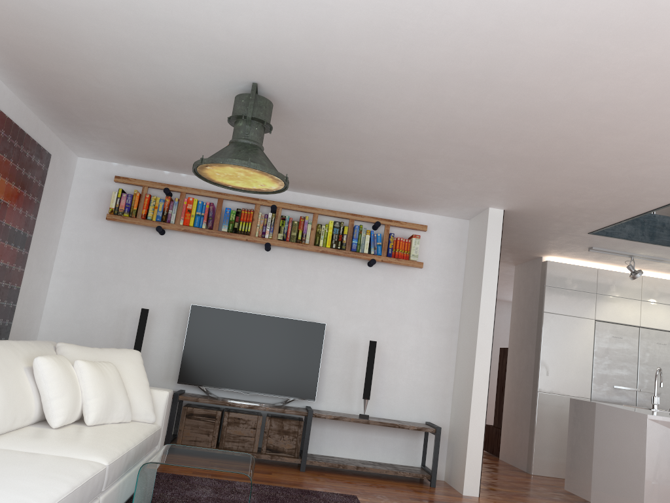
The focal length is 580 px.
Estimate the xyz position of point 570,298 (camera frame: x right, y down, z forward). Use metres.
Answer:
(2.77, 0.56, 6.84)

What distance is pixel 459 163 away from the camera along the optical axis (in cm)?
430

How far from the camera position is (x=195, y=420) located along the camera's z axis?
4925mm

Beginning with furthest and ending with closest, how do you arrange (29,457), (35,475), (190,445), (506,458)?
(506,458), (190,445), (29,457), (35,475)

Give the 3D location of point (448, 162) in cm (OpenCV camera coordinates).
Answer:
(84, -66, 430)

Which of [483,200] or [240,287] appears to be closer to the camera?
[483,200]

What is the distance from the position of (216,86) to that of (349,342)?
2.83m

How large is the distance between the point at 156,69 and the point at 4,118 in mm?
1377

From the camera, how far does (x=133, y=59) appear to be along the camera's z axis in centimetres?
337

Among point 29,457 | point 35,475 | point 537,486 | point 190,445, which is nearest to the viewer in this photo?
point 35,475

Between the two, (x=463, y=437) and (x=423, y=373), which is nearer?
(x=463, y=437)

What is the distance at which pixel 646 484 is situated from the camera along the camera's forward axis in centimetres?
464

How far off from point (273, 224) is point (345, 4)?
10.1 ft

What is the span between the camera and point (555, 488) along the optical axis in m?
5.82

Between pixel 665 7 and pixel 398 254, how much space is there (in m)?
3.45

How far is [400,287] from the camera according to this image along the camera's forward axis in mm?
5648

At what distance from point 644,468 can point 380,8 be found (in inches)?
165

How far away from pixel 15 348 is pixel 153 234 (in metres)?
2.42

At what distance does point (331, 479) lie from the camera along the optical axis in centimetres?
475

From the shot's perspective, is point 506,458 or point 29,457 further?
point 506,458

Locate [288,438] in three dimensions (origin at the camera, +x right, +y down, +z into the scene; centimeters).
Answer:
(-40, 162, 503)

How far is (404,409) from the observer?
5464 millimetres

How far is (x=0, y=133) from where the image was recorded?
4.01 meters
